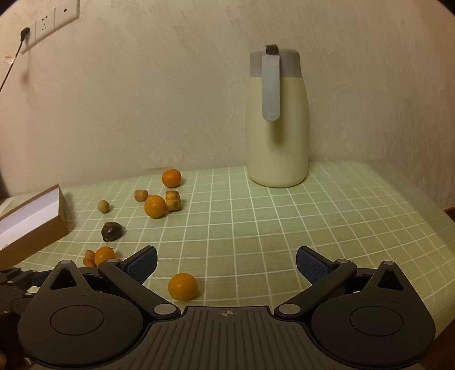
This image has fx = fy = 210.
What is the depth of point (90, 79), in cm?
38.7
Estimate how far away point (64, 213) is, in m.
0.367
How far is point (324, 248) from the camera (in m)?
0.265
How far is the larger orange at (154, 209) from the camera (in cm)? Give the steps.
Physical size ≈ 3.8 cm
Endpoints: (154, 195), (154, 218)
Size in the image = 218 − 195 = 23 px
Depth = focal length × physical size ÷ size in the image = 210 × 3.8 ÷ 23 = 34.7 cm
